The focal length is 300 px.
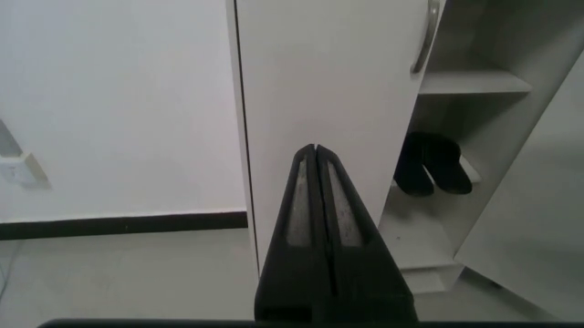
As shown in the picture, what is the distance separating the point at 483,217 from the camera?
545 millimetres

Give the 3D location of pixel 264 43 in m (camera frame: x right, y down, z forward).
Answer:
(-0.027, -0.128, 0.306)

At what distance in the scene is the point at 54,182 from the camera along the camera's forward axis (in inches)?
27.50

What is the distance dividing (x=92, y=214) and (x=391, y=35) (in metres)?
0.81

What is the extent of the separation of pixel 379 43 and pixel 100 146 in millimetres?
611

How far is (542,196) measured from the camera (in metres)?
0.47

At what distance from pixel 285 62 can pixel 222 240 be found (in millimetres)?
604

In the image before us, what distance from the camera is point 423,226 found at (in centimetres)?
71.0

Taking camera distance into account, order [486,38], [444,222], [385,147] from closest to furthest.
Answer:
[385,147] < [486,38] < [444,222]

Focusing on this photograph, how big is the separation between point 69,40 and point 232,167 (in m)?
0.39

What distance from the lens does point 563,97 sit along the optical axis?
0.39 meters

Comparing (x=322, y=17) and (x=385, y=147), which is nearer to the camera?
(x=322, y=17)

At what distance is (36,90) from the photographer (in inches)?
22.32

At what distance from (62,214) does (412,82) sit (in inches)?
33.85

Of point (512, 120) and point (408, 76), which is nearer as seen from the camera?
point (408, 76)

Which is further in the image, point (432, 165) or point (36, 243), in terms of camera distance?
point (36, 243)

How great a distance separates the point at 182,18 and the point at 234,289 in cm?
58.8

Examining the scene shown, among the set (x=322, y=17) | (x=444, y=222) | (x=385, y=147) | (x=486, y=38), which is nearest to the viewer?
(x=322, y=17)

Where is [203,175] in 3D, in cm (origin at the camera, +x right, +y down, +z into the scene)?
(-20.9, 1.9, 72.5)

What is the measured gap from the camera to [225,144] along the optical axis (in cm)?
67.7

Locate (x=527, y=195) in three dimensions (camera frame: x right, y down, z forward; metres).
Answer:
(0.383, 0.045, 0.478)

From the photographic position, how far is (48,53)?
0.53 metres

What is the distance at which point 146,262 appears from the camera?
759 mm
